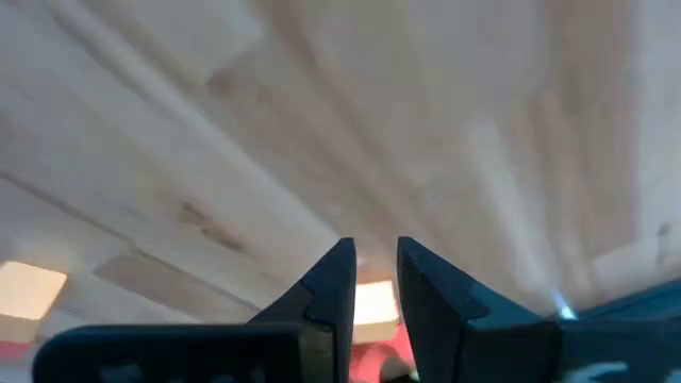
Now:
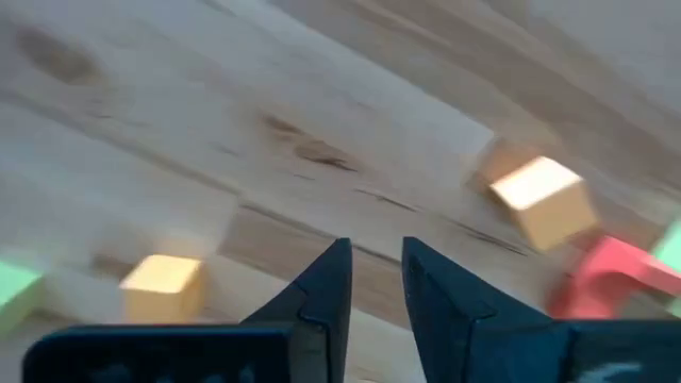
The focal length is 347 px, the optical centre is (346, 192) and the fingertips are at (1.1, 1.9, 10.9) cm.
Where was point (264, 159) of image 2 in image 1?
[168, 227]
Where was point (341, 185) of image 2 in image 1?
[234, 260]
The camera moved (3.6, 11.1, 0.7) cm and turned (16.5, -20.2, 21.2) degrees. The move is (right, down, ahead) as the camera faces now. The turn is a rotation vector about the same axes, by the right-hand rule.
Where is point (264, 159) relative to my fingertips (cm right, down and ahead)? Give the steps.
In image 1: (168, 227)
Lens distortion: small
Without the rotation = (168, 227) rotated by (-16.5, 20.2, -21.2) degrees = (335, 365)
Shift in y = 365 - 159 = 206 px
Pixels from centre = 365 - 192 = 173 px
Depth = (focal length * move down - pixels from centre * move ahead) / shift = (347 * 11.1 - 173 * 0.7) / 206 = (3851.7 - 121.1) / 206 = 3730.6 / 206 = 18.1 cm
Right of the camera = (x - centre x) * depth / focal length = (264 - 346) * 18.1 / 347 = -4.3 cm
Down from the camera = (y - centre y) * depth / focal length = (159 - 192) * 18.1 / 347 = -1.7 cm
From the fingertips = (right, down, depth) - fingertips = (-4.3, -1.7, 18.1) - (1.1, 1.9, 10.9) = (-5.4, -3.6, 7.2) cm
Between the fingers? no
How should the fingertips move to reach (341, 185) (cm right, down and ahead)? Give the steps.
In image 1: (234, 260)
Lens distortion: small
Without the rotation = (234, 260) rotated by (-16.5, 20.2, -21.2) degrees = (407, 384)
Shift in y = 384 - 185 = 199 px
Pixels from centre = 384 - 192 = 192 px
Depth = (focal length * move down - pixels from centre * move ahead) / shift = (347 * 11.1 - 192 * 0.7) / 199 = (3851.7 - 134.4) / 199 = 3717.3 / 199 = 18.7 cm
Right of the camera = (x - centre x) * depth / focal length = (341 - 346) * 18.7 / 347 = -0.3 cm
Down from the camera = (y - centre y) * depth / focal length = (185 - 192) * 18.7 / 347 = -0.4 cm
From the fingertips = (right, down, depth) - fingertips = (-0.3, -0.4, 18.7) - (1.1, 1.9, 10.9) = (-1.4, -2.3, 7.8) cm
Between the fingers? no
